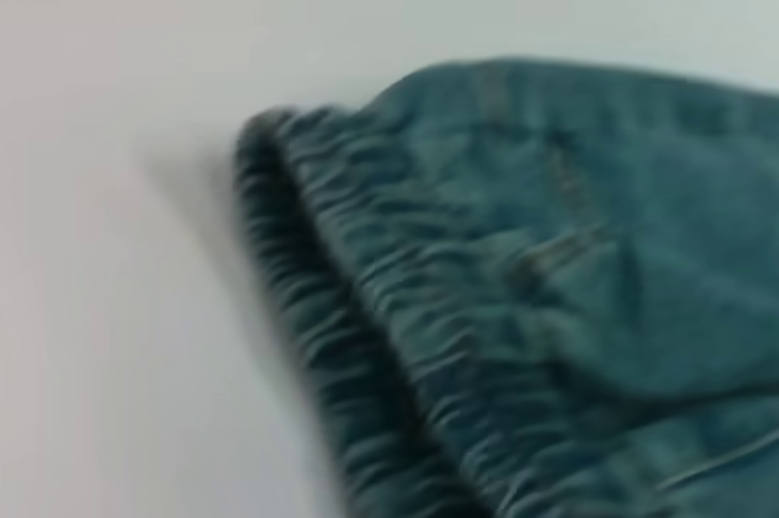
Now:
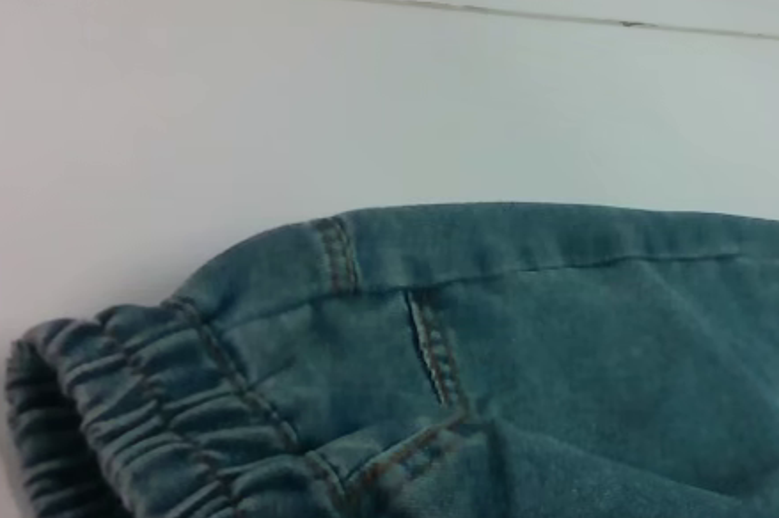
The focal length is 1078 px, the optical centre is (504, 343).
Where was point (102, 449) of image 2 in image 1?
[319, 213]
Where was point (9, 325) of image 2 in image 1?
[229, 122]
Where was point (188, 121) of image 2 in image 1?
out of view
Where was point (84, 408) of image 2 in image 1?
[305, 181]
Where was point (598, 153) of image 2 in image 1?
[709, 43]
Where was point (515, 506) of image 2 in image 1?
[643, 295]
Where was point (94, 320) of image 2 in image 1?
[309, 116]
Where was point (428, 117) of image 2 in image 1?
[559, 0]
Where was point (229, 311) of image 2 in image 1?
[411, 126]
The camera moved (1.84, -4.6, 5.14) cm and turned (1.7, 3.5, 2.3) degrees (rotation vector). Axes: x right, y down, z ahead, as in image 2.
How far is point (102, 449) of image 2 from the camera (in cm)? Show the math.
In image 1: (319, 213)
Lens distortion: small
With the camera's turn undone = (319, 213) rotated by (-1.7, -3.5, -2.3) degrees = (247, 253)
Shift in y = 253 − 449 = -196 px
Pixels from centre = 253 − 343 = -90 px
Depth = (focal length × move down − pixels from centre × move ahead) ÷ shift = (1078 × (-4.6) − (-90) × 5.14) ÷ (-196) = (-4958.8 − (-462.6)) ÷ (-196) = -4496.2 ÷ (-196) = 22.9 cm
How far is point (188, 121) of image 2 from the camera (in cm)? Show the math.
In image 1: out of view, so can't triangulate
Depth by eye ≈ 34.4 cm
